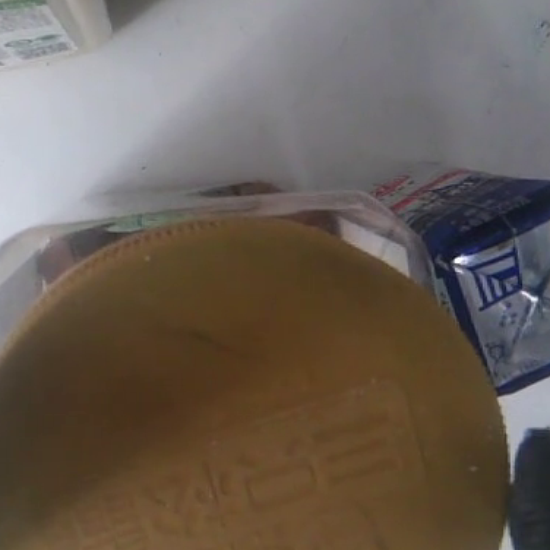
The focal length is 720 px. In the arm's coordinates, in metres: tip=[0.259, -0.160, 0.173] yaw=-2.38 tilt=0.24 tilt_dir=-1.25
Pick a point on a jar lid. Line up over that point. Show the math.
Jar lid: pixel (231, 460)
Where the gripper would land: (236, 481)
Error right in the picture ≈ -0.002 m
Error up in the picture ≈ 0.008 m
Picture right, in the arm's axes = (cos(yaw), sin(yaw)) = (cos(-2.38), sin(-2.38)) = (-0.724, -0.690)
Picture up, in the arm's axes = (-sin(yaw), cos(yaw)) = (0.690, -0.724)
Move = error right * picture right + error up * picture up = -0.002 * (-0.724, -0.690) + 0.008 * (0.690, -0.724) = (0.007, -0.004) m
New position = tip + move = (0.259, -0.160) + (0.007, -0.004) = (0.266, -0.164) m
Length of the move = sqrt(0.007^2 + (-0.004)^2) = 0.008 m
Lined up to begin with (within 0.02 m)? 0.008 < 0.02, so yes
